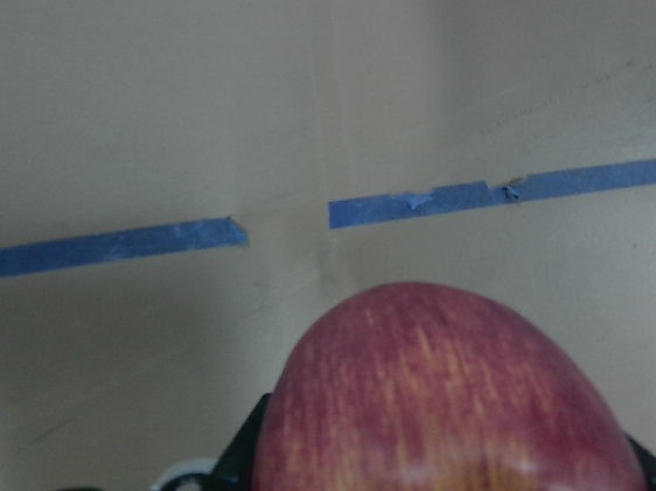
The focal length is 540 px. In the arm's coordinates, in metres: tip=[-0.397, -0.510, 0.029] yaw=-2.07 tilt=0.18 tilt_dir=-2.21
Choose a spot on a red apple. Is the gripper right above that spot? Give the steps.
Red apple: at (421, 386)
Where the gripper would land: (388, 349)
Error right in the picture ≈ -0.010 m, after correcting for the viewing angle (in raw pixels, the point is right of the landing spot)
Error up in the picture ≈ 0.026 m, after correcting for the viewing angle (in raw pixels, the point is below the landing spot)
Picture right, in the arm's axes = (cos(yaw), sin(yaw)) = (cos(-2.07), sin(-2.07)) = (-0.479, -0.878)
Picture up, in the arm's axes = (-sin(yaw), cos(yaw)) = (0.878, -0.479)
Move = error right × picture right + error up × picture up = -0.010 × (-0.479, -0.878) + 0.026 × (0.878, -0.479) = (0.028, -0.004) m
Target = tip + move = (-0.397, -0.510) + (0.028, -0.004) = (-0.369, -0.514) m
Length of the move = √(0.028² + (-0.004)²) = 0.028 m
Lined up (within 0.02 m)? 0.028 ≥ 0.02, so no
